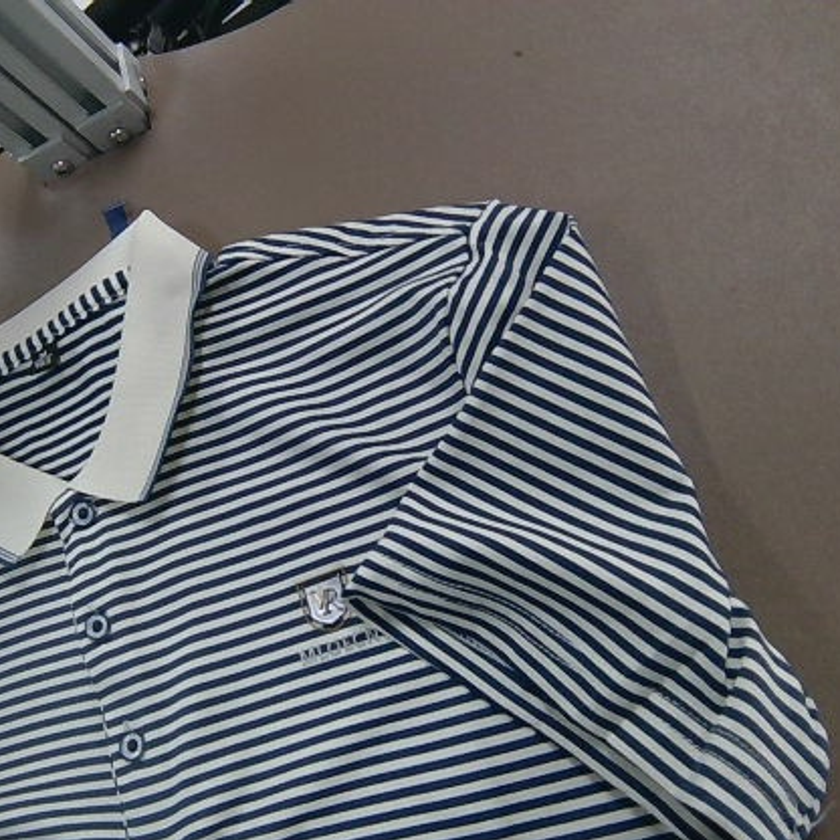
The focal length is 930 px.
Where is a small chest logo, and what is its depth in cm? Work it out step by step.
Location: (324, 606)
Edge pixels: (322, 577), (327, 628)
Apparent size = sqrt((327 - 322)^2 + (628 - 577)^2) = 51 px
Real size ≈ 1.9 cm
Depth = focal length * real size / apparent size = 930 * 1.9 / 51 = 34.6 cm
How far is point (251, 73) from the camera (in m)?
0.417
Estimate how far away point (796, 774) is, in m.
0.261
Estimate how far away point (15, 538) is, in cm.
41.0
